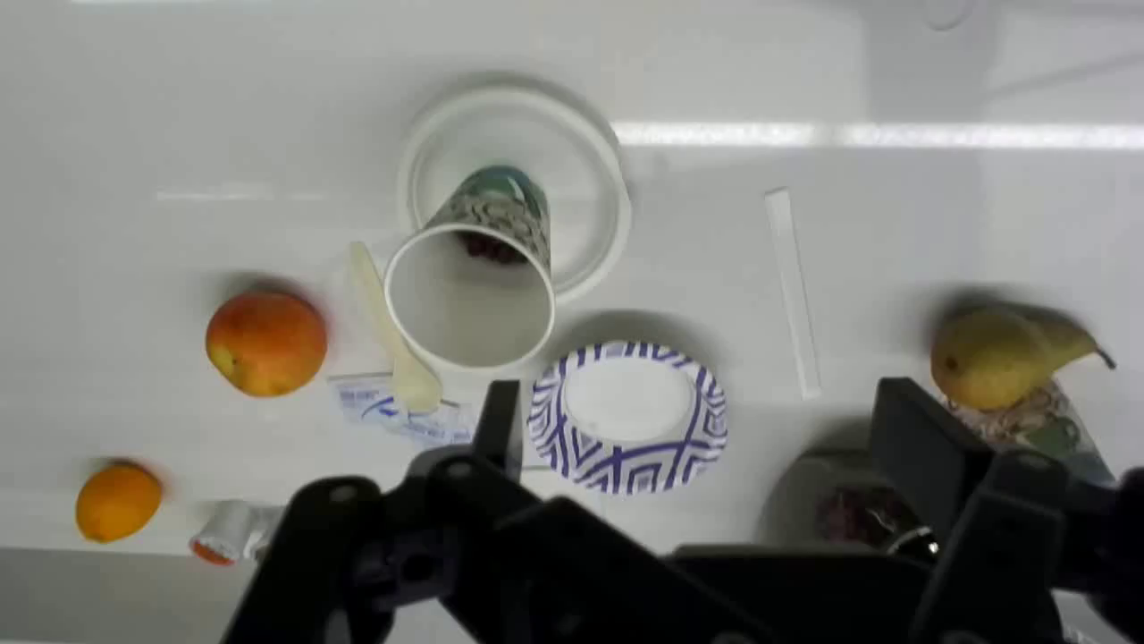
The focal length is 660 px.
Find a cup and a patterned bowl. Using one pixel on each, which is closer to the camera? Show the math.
Cup: pixel (470, 296), depth ~ 40.3 cm
Patterned bowl: pixel (629, 401), depth ~ 51.9 cm
Depths: 40.3 < 51.9
Closer to the camera: cup
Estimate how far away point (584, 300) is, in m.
0.470
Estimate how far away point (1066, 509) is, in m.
0.106
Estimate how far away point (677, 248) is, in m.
0.439
